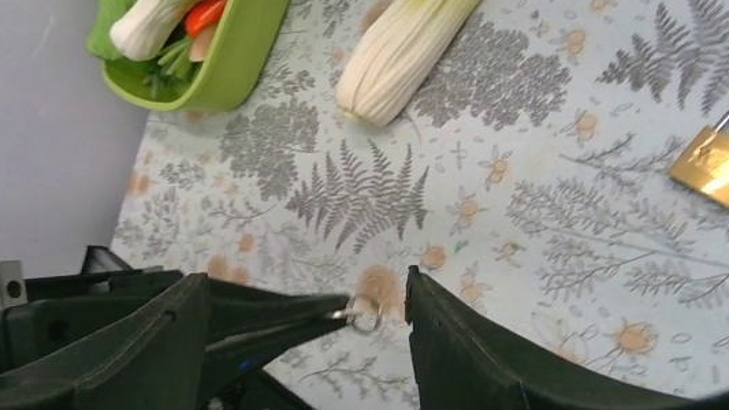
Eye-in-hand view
Depth-wise, along the approach, the brass padlock at pixel 711,166 lies in front of the fingers by 4.6 inches.
Relative to my fingers, the brass padlock at pixel 711,166 is on my right.
